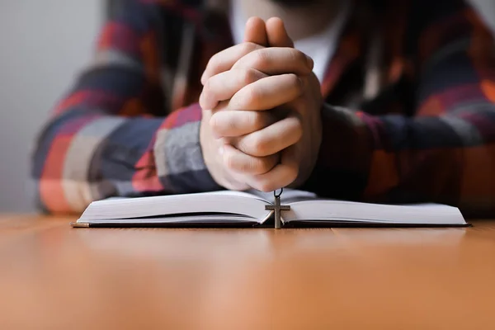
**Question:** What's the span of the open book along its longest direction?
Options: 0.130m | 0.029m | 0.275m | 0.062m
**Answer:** 0.275m

